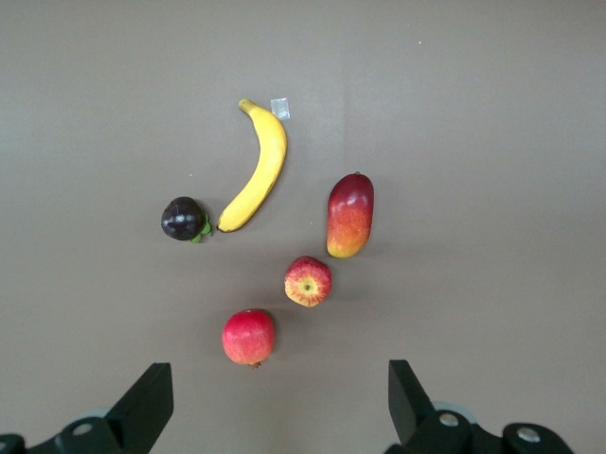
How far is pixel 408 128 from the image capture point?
52.7 centimetres

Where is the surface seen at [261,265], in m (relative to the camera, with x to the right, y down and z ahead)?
(-0.068, 0.053, 0.567)

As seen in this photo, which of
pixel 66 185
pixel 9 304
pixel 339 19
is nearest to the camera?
pixel 339 19

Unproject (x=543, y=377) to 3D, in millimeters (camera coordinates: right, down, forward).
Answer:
(386, 238, 590)

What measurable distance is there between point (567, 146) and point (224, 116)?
49.8 cm

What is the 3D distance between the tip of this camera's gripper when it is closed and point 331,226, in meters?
0.356

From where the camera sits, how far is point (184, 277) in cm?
57.3

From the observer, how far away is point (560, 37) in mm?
503

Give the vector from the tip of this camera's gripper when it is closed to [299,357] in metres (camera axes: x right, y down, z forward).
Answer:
(0.000, 0.143, 0.428)

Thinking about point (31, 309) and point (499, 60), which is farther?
point (31, 309)

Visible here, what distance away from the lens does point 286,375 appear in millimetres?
598

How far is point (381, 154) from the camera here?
0.534m

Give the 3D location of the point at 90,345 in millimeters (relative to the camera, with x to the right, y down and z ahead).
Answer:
(-354, 188, 597)

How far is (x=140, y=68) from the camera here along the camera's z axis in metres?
0.520

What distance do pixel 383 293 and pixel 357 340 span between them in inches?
3.44

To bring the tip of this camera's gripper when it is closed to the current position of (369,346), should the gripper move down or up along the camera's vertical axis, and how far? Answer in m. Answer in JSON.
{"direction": "down", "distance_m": 0.123}

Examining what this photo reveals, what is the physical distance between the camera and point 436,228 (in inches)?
21.71

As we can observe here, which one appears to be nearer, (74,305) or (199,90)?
(199,90)

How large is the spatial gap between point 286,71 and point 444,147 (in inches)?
9.91

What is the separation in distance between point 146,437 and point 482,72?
574 millimetres

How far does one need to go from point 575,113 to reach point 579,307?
29.5 centimetres

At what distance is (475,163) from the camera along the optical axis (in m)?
0.534

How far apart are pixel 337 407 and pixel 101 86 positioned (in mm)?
616

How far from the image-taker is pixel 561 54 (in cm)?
50.7

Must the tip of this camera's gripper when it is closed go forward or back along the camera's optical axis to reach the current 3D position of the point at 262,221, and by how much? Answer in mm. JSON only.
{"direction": "forward", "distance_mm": 390}

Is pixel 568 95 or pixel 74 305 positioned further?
pixel 74 305

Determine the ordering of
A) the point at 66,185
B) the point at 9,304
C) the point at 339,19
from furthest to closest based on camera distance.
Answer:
the point at 9,304 → the point at 66,185 → the point at 339,19
